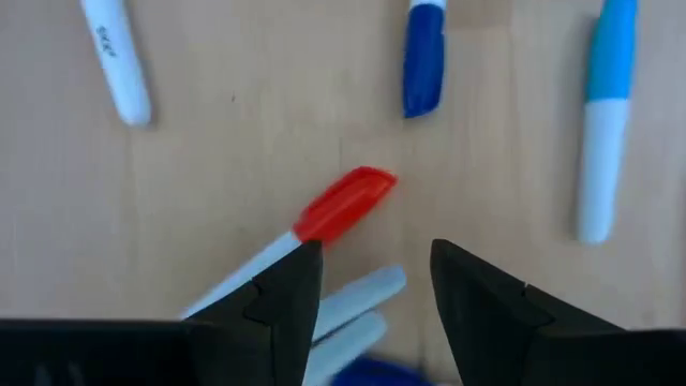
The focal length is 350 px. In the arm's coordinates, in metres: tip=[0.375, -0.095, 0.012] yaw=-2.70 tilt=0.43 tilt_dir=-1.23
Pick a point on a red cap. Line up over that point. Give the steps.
Red cap: at (334, 212)
Going straight down, the gripper lands at: (372, 253)
Error right in the picture ~ -0.014 m
Error up in the picture ~ 0.014 m
Picture right, in the arm's axes = (cos(yaw), sin(yaw)) = (cos(-2.70), sin(-2.70)) = (-0.904, -0.427)
Picture up, in the arm's axes = (-sin(yaw), cos(yaw)) = (0.427, -0.904)
Move = error right * picture right + error up * picture up = -0.014 * (-0.904, -0.427) + 0.014 * (0.427, -0.904) = (0.019, -0.007) m
Goal = tip + move = (0.375, -0.095) + (0.019, -0.007) = (0.394, -0.102) m
Length of the move = sqrt(0.019**2 + (-0.007)**2) = 0.02025 m
Lined up before moving (within 0.02 m)? 0.02025 >= 0.02, so no
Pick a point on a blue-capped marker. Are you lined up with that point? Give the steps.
Blue-capped marker: at (611, 63)
Going straight down, the gripper lands at: (372, 253)
Error right in the picture ~ 0.084 m
Error up in the picture ~ 0.068 m
Picture right, in the arm's axes = (cos(yaw), sin(yaw)) = (cos(-2.70), sin(-2.70)) = (-0.904, -0.427)
Picture up, in the arm's axes = (-sin(yaw), cos(yaw)) = (0.427, -0.904)
Move = error right * picture right + error up * picture up = 0.084 * (-0.904, -0.427) + 0.068 * (0.427, -0.904) = (-0.047, -0.097) m
Goal = tip + move = (0.375, -0.095) + (-0.047, -0.097) = (0.328, -0.192) m
Length of the move = sqrt((-0.047)**2 + (-0.097)**2) = 0.108 m
Lined up (within 0.02 m)? 0.108 >= 0.02, so no
